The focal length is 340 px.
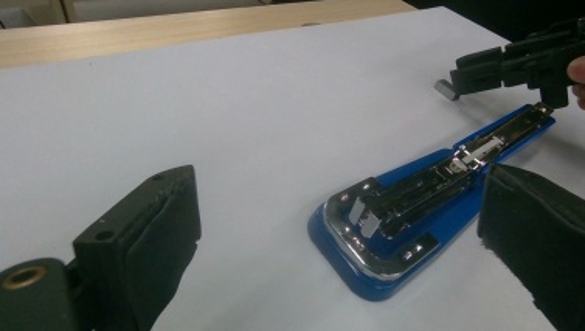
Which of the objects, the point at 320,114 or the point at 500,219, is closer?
the point at 500,219

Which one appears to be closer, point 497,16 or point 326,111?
point 326,111

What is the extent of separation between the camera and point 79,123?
8.34 inches

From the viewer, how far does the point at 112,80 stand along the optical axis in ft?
0.808

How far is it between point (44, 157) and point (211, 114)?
10.0 cm

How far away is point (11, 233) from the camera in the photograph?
0.158m

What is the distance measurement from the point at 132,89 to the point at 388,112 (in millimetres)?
200

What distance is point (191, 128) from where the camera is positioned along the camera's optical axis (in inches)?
8.92

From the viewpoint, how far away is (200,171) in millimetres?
202

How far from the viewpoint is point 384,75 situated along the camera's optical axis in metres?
0.326

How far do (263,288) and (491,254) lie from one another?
5.40 inches

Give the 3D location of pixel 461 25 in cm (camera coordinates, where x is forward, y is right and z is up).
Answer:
(47.4, 24.6, 20.3)

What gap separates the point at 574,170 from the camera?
0.893 feet

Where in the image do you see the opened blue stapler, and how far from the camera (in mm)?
(411,213), 171 mm

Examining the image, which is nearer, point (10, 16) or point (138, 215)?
point (138, 215)

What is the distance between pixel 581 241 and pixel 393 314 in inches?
4.53

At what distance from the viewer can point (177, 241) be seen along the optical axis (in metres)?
0.083

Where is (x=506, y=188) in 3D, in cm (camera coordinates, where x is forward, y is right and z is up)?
(7.9, 5.2, -0.6)
